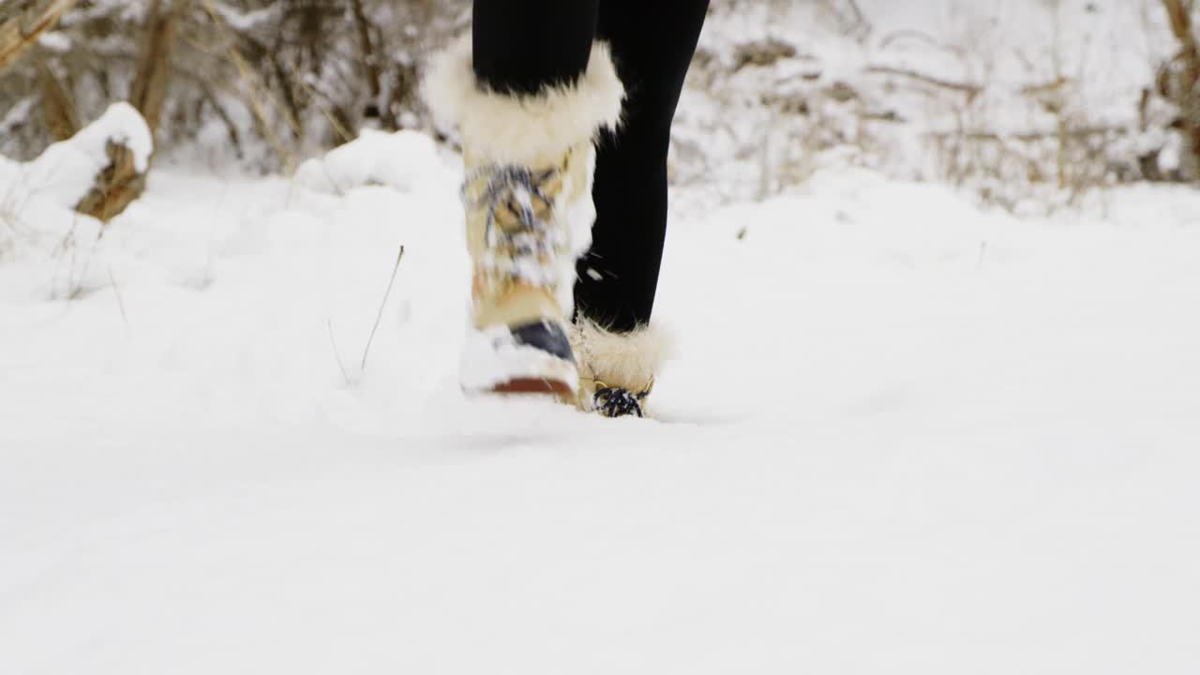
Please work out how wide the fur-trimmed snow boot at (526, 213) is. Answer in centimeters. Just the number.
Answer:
11.1
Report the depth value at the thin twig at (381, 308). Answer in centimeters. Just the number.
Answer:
137.3
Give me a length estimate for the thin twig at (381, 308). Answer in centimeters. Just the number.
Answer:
15.3
